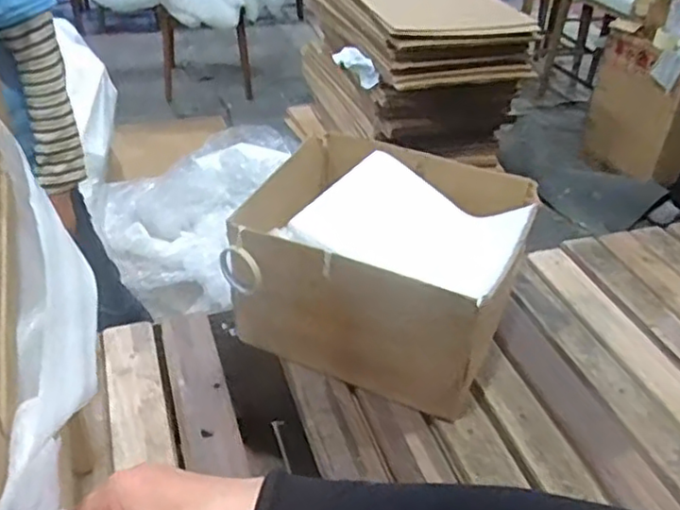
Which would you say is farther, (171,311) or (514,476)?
(171,311)

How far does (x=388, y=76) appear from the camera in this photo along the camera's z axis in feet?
7.10

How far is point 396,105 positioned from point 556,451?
4.701ft

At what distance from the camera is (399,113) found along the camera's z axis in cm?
224.5

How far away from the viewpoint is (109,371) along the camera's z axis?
1165 millimetres

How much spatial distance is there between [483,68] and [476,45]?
0.08m

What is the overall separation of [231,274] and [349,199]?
12.54 inches

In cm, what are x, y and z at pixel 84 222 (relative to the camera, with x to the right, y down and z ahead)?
(-51.4, -6.6, 132.6)

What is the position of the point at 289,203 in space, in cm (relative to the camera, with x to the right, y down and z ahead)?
(-10.5, -10.7, 136.8)

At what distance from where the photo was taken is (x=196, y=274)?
2.24 m

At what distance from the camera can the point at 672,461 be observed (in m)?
1.06

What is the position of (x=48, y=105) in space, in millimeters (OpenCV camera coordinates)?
(-512, -263, 1159)

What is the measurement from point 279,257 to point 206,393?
0.28m

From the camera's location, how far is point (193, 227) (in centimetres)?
237.4

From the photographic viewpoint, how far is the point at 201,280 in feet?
7.29

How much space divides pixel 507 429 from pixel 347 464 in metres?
0.28

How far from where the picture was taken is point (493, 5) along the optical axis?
265.9cm

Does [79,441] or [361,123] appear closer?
[79,441]

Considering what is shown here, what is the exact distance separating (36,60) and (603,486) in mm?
1166

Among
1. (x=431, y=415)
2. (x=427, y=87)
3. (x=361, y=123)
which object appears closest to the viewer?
(x=431, y=415)

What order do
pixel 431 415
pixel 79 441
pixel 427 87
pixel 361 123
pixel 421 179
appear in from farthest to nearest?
pixel 361 123, pixel 427 87, pixel 421 179, pixel 431 415, pixel 79 441

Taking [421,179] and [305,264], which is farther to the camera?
[421,179]

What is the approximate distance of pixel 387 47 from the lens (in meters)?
2.11
